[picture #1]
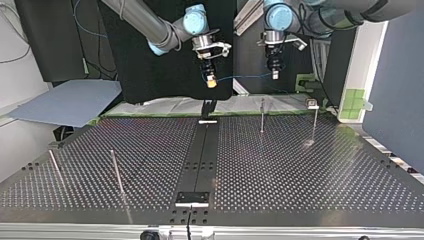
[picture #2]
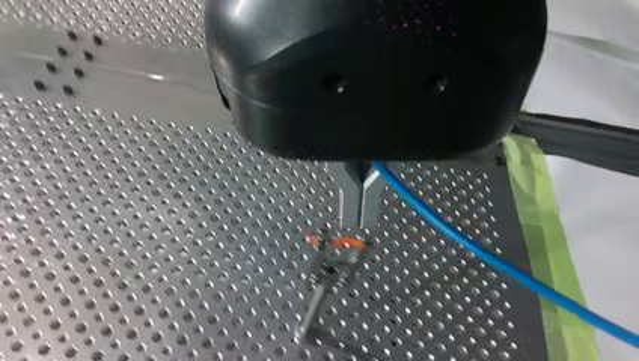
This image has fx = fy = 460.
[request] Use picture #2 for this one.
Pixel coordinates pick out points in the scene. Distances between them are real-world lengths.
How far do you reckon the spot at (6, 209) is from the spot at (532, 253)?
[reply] 51.3 cm
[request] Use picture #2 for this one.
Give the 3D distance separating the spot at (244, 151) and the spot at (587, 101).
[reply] 49.0 cm
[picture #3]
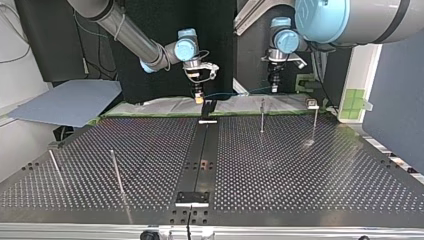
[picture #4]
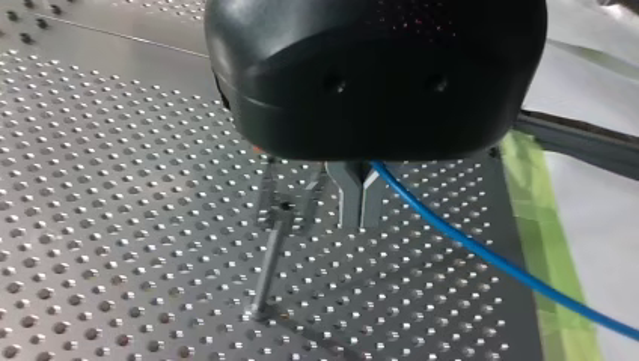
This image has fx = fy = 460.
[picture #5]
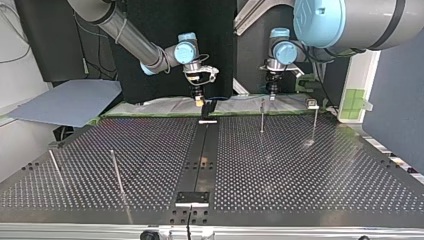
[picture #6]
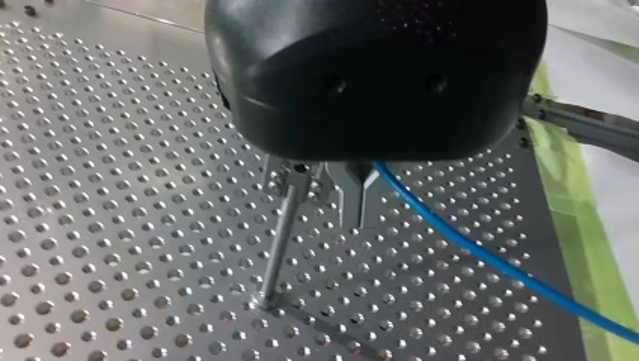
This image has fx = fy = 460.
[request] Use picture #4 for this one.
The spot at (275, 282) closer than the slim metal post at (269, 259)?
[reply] no
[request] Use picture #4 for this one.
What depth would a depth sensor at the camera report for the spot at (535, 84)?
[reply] 61.9 cm
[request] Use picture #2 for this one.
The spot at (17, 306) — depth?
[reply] 36.9 cm
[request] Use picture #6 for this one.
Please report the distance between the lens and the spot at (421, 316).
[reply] 30.9 cm
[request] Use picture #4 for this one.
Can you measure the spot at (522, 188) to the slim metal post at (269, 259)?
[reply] 31.5 cm
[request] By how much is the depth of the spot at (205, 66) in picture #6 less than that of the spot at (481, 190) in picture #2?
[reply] 8.2 cm
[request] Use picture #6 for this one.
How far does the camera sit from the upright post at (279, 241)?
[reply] 24.5 cm
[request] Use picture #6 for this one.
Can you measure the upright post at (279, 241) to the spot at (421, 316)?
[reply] 12.4 cm
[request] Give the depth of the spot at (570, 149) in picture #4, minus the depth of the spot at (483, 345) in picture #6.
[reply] 24.7 cm
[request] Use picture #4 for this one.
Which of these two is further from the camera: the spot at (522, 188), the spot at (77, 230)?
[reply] the spot at (522, 188)
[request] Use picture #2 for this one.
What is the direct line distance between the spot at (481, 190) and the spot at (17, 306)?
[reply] 46.2 cm
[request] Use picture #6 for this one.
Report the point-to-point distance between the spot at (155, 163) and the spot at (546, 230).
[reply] 32.4 cm
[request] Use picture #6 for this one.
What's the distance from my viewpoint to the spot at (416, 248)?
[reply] 34.6 cm
